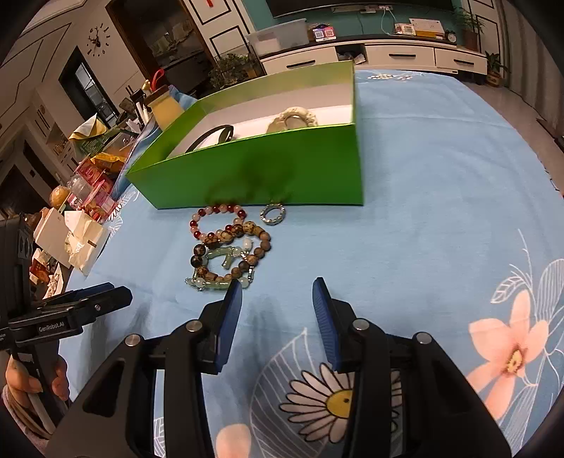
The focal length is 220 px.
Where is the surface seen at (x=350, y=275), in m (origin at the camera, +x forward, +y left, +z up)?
(0.137, -0.048, -0.031)

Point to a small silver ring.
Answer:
(273,213)

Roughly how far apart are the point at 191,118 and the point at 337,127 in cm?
30.4

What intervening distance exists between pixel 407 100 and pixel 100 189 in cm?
57.2

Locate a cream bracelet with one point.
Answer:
(292, 117)

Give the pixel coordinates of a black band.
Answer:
(211, 135)

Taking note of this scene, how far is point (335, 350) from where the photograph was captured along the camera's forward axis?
0.070 meters

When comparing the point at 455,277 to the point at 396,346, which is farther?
the point at 455,277

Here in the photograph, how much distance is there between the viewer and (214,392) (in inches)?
4.46

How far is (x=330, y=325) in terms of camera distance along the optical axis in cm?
8.2

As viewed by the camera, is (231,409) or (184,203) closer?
(231,409)

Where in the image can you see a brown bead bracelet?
(232, 254)

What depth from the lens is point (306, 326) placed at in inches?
4.98

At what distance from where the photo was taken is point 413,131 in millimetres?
200

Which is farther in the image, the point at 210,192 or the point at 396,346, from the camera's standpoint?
the point at 210,192

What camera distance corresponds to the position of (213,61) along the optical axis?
158.6cm

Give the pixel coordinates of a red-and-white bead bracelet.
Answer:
[211,220]

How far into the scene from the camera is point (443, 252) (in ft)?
0.391

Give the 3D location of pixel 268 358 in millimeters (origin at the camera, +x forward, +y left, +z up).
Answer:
(120, 7, -82)

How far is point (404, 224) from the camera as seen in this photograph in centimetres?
14.3

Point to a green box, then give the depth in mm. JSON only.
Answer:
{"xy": [267, 165], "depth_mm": 158}

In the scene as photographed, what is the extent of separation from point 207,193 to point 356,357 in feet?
0.644

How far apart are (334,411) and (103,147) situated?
0.804 m
